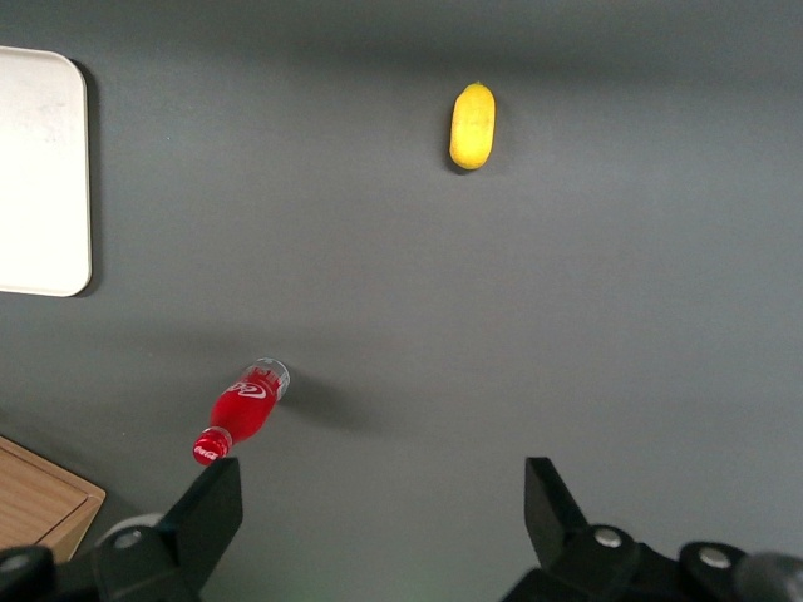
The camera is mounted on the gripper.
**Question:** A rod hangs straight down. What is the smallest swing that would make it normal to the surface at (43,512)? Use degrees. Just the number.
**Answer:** 90

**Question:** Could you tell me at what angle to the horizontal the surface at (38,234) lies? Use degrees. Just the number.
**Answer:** 0

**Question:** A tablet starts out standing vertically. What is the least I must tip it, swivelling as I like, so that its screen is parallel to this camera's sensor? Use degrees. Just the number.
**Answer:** 79

